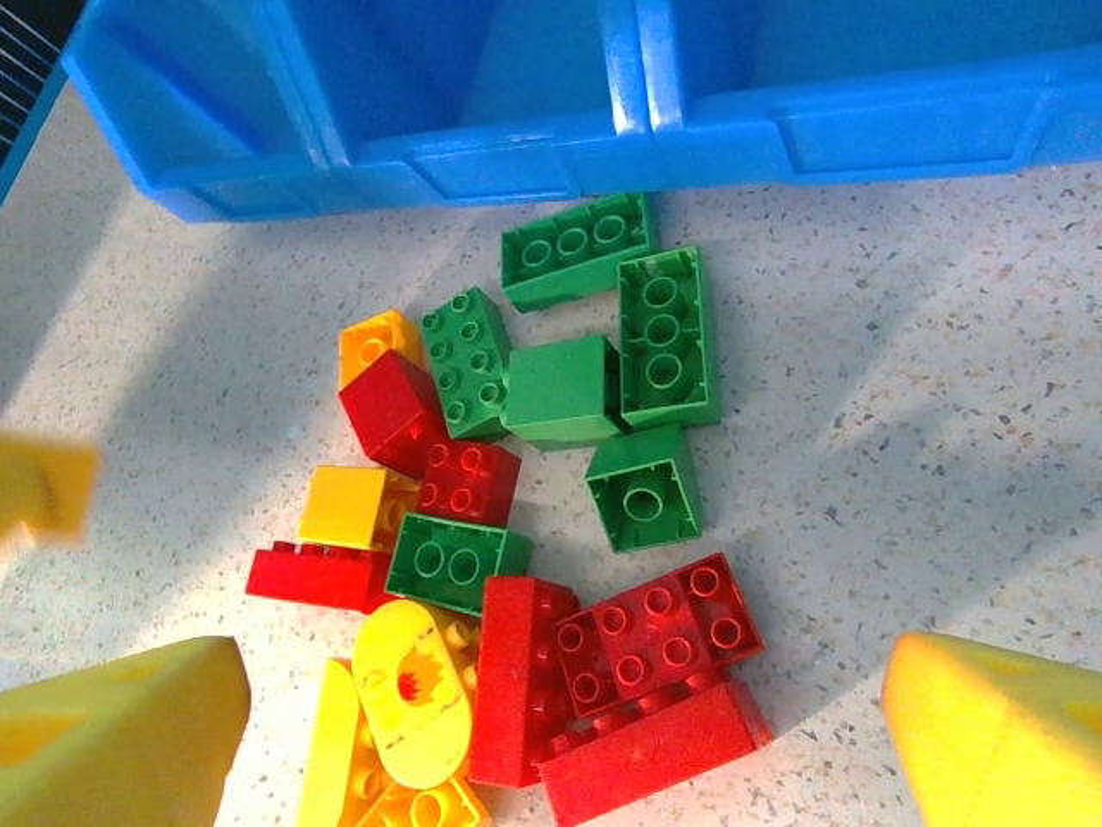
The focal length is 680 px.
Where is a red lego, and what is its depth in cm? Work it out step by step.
Location: (522, 707)
Edge pixels: (515, 788), (533, 577)
Apparent size = √((533 − 515)² + (788 − 577)²) = 212 px
Real size ≈ 6.3 cm
Distance = focal length × real size ÷ apparent size = 680 × 6.3 ÷ 212 = 20.2 cm
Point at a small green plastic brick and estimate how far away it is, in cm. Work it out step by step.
Location: (560, 257)
Edge pixels: (502, 273), (655, 230)
Apparent size = √((655 − 502)² + (273 − 230)²) = 159 px
Real size ≈ 6.7 cm
Distance = focal length × real size ÷ apparent size = 680 × 6.7 ÷ 159 = 28.7 cm
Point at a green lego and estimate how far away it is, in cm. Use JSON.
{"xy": [469, 345], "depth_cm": 28.3}
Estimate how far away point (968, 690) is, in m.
0.076
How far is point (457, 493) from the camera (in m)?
0.256
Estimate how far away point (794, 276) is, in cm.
25.3
